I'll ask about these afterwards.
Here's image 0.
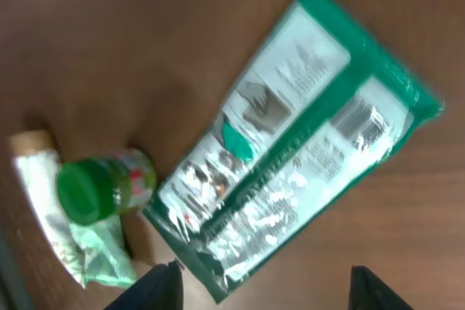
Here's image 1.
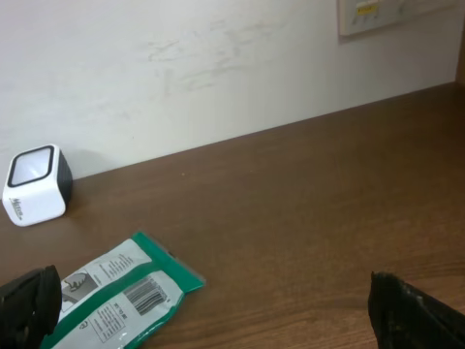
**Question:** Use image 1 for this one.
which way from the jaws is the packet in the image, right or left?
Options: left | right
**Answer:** left

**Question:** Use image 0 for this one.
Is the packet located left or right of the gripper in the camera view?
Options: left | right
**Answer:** right

